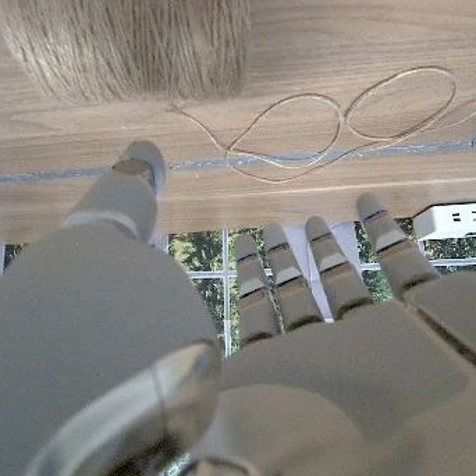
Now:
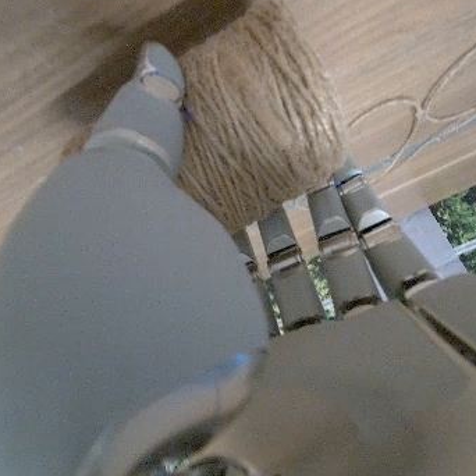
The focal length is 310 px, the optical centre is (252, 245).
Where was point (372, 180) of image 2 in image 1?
[299, 169]
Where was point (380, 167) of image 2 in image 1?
[306, 159]
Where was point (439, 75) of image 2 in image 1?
[359, 92]
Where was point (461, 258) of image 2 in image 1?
[364, 273]
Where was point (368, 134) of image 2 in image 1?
[296, 120]
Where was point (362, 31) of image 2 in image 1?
[291, 16]
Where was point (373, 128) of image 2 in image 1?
[302, 116]
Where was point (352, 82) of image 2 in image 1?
[282, 61]
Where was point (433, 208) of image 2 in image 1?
[358, 223]
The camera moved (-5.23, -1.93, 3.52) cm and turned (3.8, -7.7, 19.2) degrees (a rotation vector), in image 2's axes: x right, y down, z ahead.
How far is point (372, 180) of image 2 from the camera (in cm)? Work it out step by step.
In image 1: (299, 169)
Lens distortion: small, but non-square pixels can throw off triangulation
Depth by eye ≈ 35.8 cm
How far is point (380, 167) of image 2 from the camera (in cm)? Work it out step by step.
In image 1: (306, 159)
Lens distortion: small, but non-square pixels can throw off triangulation
Depth by eye ≈ 33.6 cm
